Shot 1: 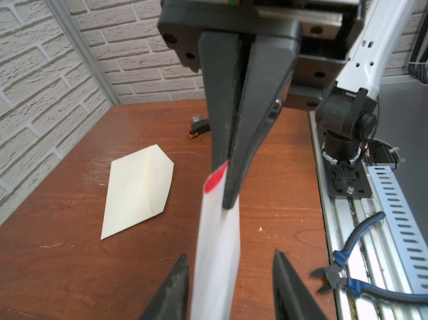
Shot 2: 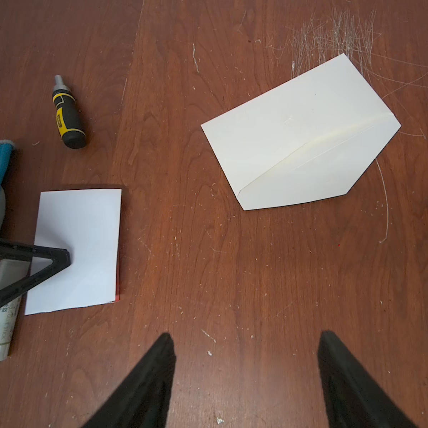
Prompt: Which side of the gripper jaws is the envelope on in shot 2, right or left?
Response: right

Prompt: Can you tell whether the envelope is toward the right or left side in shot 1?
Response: left

